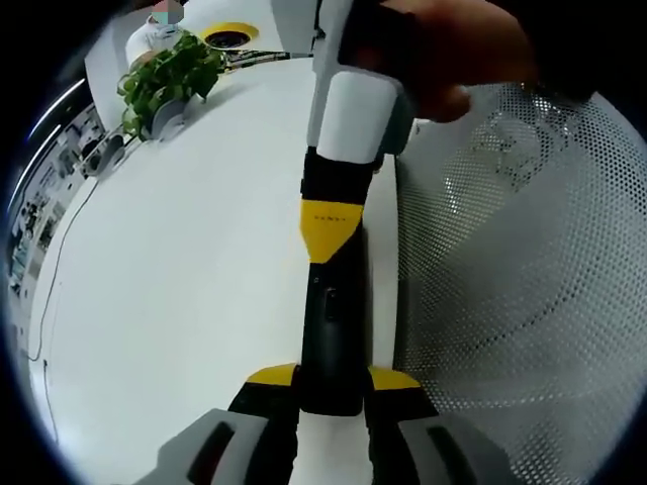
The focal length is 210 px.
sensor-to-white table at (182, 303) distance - 13.8 centimeters.
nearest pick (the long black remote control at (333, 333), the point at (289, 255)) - The long black remote control at (333, 333).
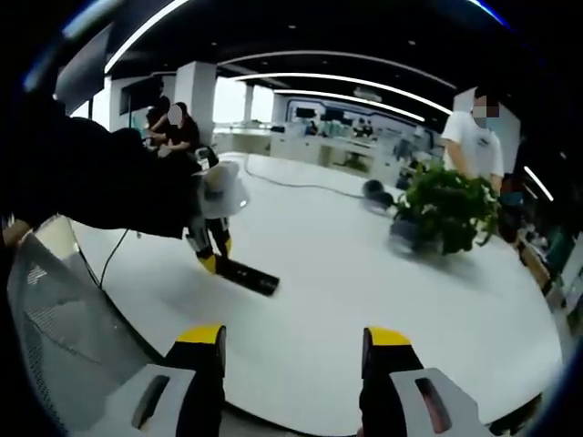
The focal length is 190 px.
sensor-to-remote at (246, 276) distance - 32.7 centimeters.
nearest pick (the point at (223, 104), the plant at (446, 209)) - The plant at (446, 209).
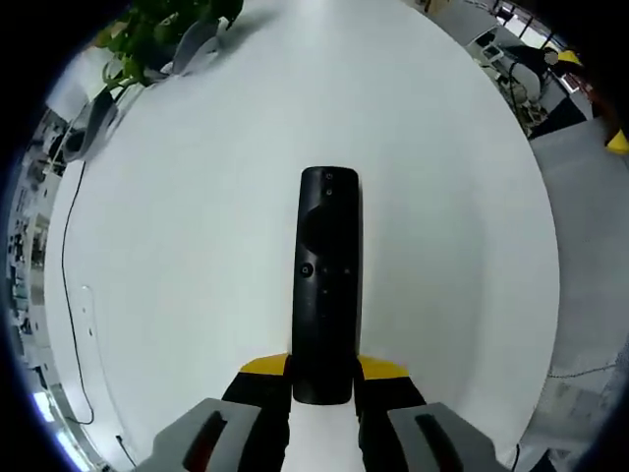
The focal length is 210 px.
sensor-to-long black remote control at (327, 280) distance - 10.9 centimeters.
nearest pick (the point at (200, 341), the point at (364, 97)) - The point at (200, 341).
